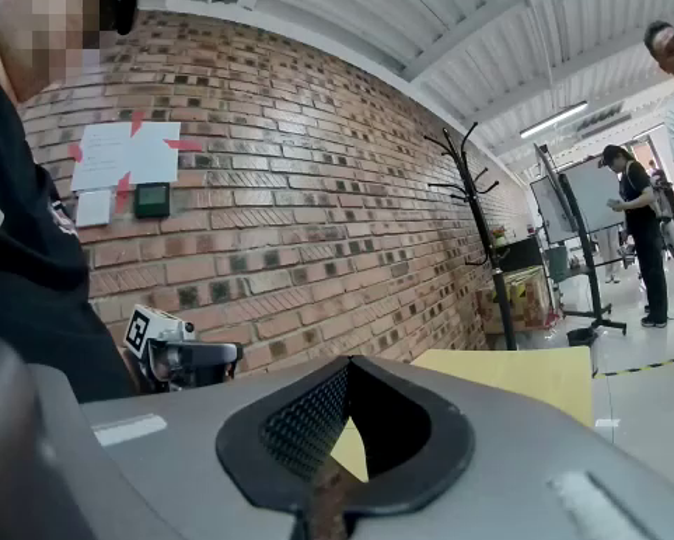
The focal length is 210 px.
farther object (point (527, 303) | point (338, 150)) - Point (527, 303)
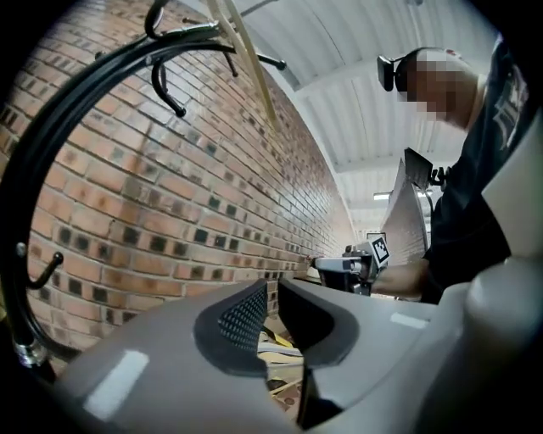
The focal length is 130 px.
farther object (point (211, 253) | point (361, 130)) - Point (361, 130)
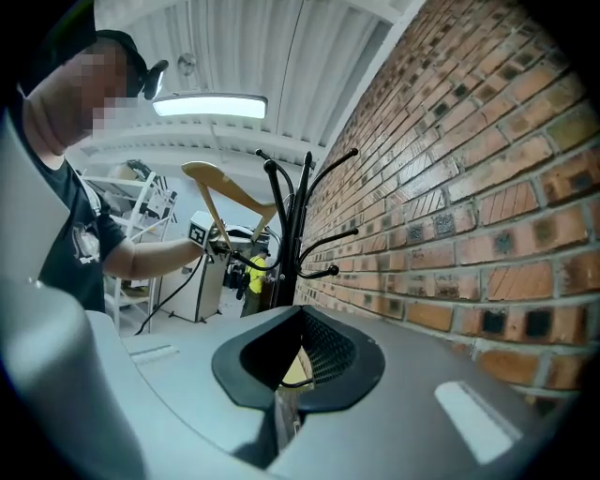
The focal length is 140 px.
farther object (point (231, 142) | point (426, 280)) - Point (231, 142)
